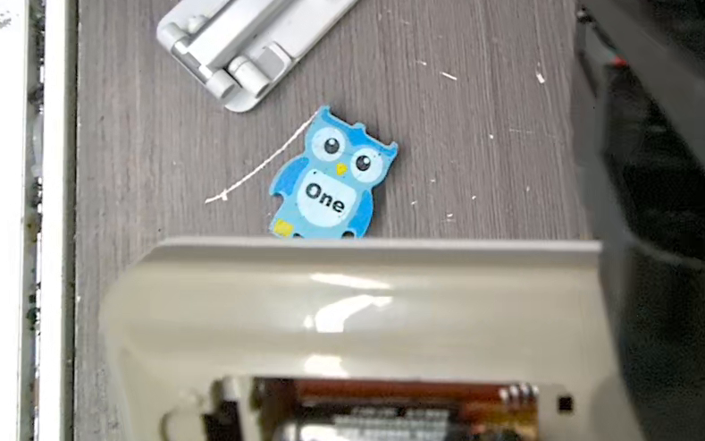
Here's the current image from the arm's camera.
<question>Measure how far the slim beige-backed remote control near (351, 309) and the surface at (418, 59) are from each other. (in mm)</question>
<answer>279 mm.</answer>
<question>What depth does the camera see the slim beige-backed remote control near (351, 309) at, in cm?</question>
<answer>9.6 cm.</answer>
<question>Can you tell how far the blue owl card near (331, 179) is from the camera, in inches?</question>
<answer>13.2 in.</answer>
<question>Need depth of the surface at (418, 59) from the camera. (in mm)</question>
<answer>353 mm.</answer>
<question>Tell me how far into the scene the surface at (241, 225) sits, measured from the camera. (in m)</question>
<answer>0.354 m.</answer>
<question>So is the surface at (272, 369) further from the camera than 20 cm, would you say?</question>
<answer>No.</answer>
